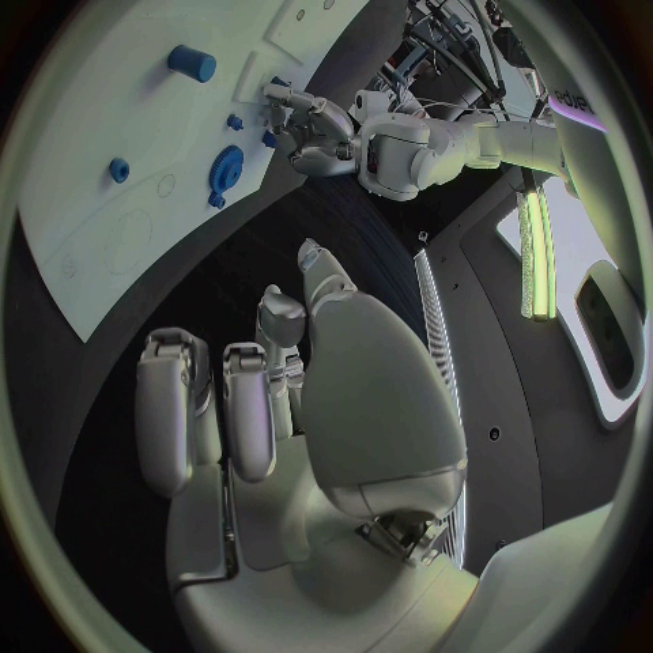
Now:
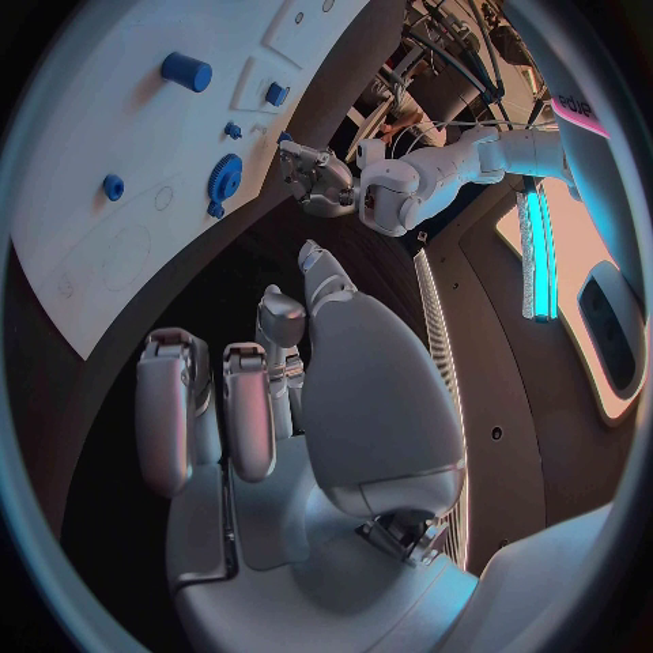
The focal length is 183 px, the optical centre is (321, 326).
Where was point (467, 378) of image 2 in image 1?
[466, 379]
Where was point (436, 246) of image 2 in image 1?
[436, 247]
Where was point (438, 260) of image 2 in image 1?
[439, 260]
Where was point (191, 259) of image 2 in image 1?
[191, 249]
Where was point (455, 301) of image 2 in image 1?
[454, 301]
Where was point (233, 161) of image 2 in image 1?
[234, 152]
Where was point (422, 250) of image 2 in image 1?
[422, 250]
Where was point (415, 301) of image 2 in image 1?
[415, 301]
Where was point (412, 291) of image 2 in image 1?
[412, 291]
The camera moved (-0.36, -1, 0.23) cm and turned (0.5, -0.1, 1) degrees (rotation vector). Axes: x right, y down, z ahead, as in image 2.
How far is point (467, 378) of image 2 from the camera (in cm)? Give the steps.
Same point in image 1: (466, 379)
Lens distortion: too large to triangulate
Depth by eye ≈ 127.0 cm
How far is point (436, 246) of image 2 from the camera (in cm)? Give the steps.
Same point in image 1: (436, 247)
Lens distortion: too large to triangulate
Depth by eye ≈ 234.3 cm
